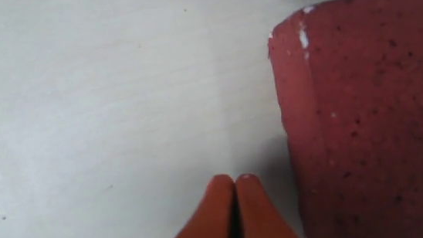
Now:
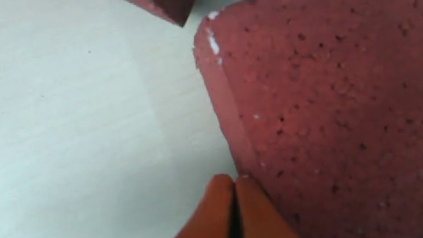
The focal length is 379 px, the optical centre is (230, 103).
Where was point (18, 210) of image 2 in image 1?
[114, 152]
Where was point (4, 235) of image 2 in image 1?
[100, 173]
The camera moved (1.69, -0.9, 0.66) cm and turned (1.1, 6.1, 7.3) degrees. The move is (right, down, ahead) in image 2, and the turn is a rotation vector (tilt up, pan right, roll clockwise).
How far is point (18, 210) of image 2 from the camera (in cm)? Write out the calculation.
Same point in image 1: (114, 152)
Lens distortion: small
With the camera's turn undone = (114, 152) rotated by (-1.1, -6.1, -7.3) degrees = (76, 179)
Shift in x = 76 − 18 = 58 px
Pixels from centre = 76 − 230 = -154 px
Depth = (focal length × move right − pixels from centre × move ahead) ÷ shift = (379 × 1.69 − (-154) × 0.66) ÷ 58 = (640.51 − (-101.64)) ÷ 58 = 742.15 ÷ 58 = 12.8 cm
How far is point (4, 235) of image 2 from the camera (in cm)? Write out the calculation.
Same point in image 1: (100, 173)
Lens distortion: small
With the camera's turn undone = (100, 173) rotated by (-1.1, -6.1, -7.3) degrees = (64, 203)
Shift in x = 64 − 4 = 60 px
Pixels from centre = 64 − 230 = -166 px
Depth = (focal length × move right − pixels from centre × move ahead) ÷ shift = (379 × 1.69 − (-166) × 0.66) ÷ 60 = (640.51 − (-109.56)) ÷ 60 = 750.07 ÷ 60 = 12.5 cm
